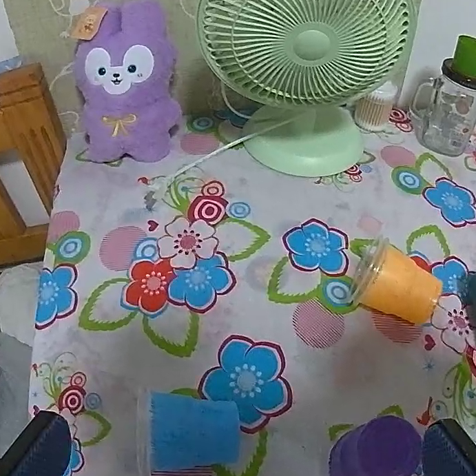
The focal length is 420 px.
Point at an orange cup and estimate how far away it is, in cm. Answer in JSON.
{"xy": [390, 284], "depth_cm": 38.5}
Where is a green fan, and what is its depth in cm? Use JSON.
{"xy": [306, 20], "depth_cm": 32.2}
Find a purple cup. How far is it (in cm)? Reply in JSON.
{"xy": [375, 458], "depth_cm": 27.8}
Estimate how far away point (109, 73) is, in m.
0.463
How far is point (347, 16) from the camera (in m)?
0.315
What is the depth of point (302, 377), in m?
0.396
